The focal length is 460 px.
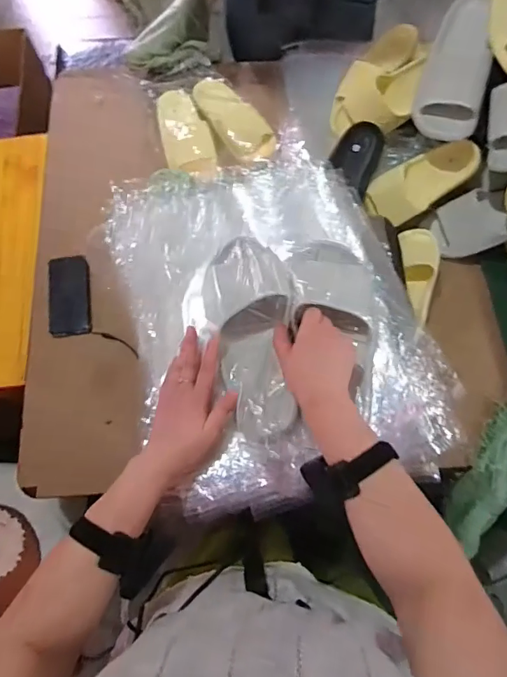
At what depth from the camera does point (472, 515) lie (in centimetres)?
82.7

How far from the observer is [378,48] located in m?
1.046

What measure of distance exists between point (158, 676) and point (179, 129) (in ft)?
3.125

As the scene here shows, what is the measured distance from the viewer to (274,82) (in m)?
1.104

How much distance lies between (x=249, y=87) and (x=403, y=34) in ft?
1.209

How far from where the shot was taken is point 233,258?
60.5 cm

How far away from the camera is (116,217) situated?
62.1cm

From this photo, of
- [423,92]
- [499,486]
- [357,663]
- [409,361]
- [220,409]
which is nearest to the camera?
[357,663]

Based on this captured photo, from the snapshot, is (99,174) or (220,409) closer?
(220,409)

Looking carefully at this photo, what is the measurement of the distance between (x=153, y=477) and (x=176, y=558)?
38.7cm

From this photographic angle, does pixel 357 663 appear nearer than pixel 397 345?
Yes

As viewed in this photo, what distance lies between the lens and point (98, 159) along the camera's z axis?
1158 millimetres

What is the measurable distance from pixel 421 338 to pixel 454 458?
36.0 cm

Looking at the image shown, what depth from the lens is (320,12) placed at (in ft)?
3.568

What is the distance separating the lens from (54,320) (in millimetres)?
893

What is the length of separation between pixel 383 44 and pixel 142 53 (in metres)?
0.571

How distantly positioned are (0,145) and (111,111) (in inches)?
10.97

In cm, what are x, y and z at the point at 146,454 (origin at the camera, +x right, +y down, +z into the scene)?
(-12.0, 13.1, 51.4)

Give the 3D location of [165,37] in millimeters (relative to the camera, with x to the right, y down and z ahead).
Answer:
(-214, -728, 1107)

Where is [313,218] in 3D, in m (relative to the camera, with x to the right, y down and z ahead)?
(0.085, -0.172, 0.655)

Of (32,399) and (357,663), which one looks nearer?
(357,663)

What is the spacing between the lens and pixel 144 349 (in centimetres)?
60.4

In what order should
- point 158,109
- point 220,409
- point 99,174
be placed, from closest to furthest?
point 220,409 → point 158,109 → point 99,174
